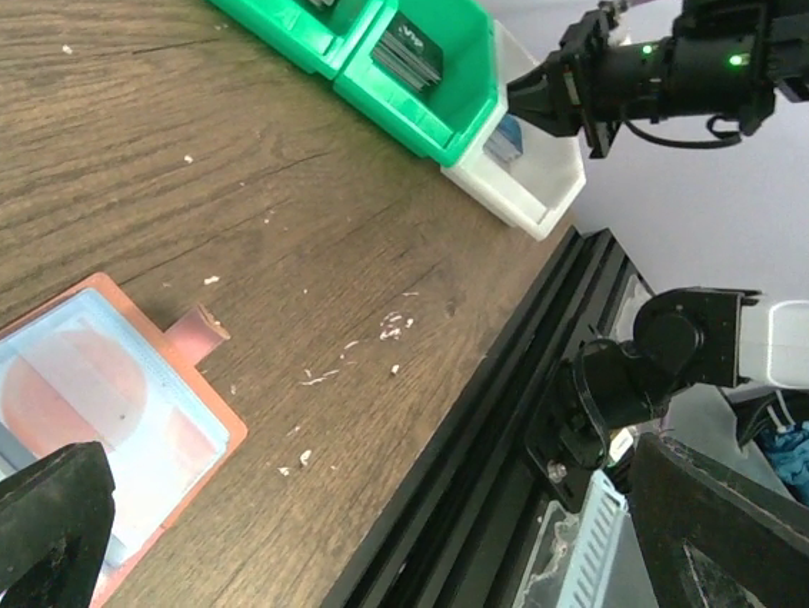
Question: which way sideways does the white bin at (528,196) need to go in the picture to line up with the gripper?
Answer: left

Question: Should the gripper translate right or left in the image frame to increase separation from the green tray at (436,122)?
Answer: left

